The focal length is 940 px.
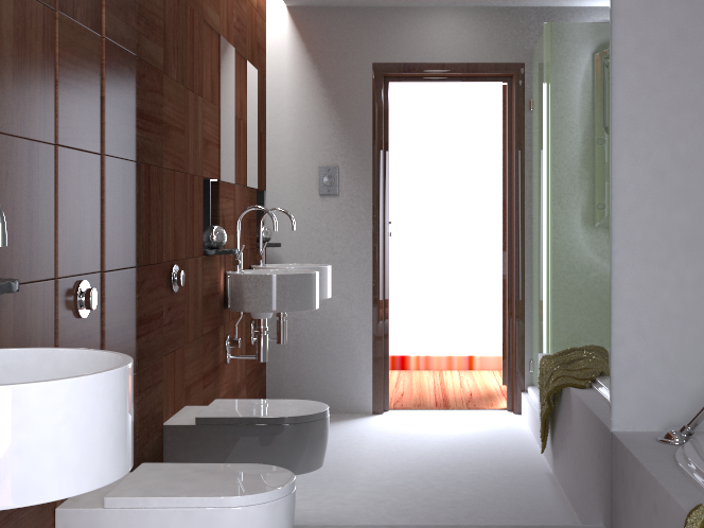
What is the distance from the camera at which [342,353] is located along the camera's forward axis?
287 centimetres

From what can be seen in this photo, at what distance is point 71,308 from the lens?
238cm

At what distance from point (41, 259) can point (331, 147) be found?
970 mm

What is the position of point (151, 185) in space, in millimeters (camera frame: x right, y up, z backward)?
(-606, 240, -2886)

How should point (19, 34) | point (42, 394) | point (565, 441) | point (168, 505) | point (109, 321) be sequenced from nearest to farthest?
point (42, 394) → point (19, 34) → point (168, 505) → point (109, 321) → point (565, 441)

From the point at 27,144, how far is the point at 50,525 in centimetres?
89

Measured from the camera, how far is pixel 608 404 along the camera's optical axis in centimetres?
282

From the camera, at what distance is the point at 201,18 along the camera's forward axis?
112 inches

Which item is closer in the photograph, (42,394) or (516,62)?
(42,394)

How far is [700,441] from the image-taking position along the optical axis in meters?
2.55

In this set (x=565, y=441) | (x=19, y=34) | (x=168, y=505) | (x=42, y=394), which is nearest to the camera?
(x=42, y=394)

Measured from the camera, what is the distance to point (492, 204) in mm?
2817

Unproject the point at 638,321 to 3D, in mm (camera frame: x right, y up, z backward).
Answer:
(874, -177, -2824)

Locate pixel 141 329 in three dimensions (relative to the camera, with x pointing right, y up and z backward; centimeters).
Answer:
(-63, -20, -291)

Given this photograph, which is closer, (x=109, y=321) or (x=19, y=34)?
(x=19, y=34)

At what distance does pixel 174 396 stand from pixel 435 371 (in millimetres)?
793

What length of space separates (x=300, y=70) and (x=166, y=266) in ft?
2.36

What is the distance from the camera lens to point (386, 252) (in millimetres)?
2846

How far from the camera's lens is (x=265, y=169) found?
9.39 ft

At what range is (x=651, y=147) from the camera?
110 inches

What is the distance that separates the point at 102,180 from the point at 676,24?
1.75m

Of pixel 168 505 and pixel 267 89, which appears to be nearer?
pixel 168 505

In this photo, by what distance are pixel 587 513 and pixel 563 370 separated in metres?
0.44
